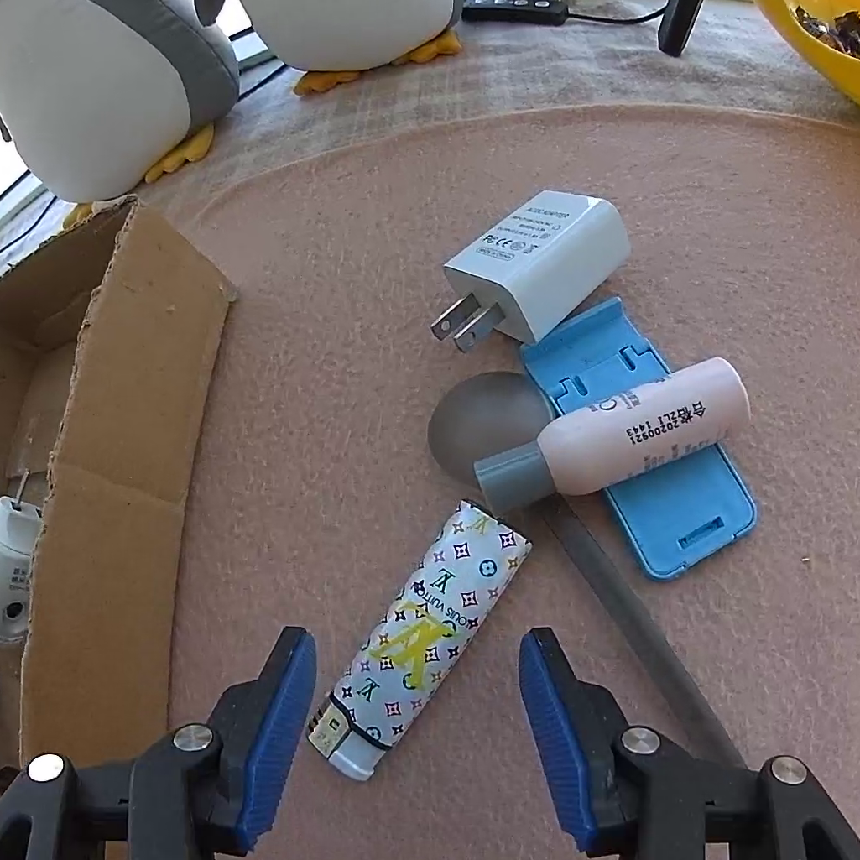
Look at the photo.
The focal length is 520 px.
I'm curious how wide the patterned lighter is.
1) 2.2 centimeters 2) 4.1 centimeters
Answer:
1
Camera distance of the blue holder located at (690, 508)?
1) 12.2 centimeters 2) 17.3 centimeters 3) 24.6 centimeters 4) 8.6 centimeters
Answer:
1
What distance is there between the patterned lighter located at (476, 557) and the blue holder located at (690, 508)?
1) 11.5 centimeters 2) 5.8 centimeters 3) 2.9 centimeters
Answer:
2
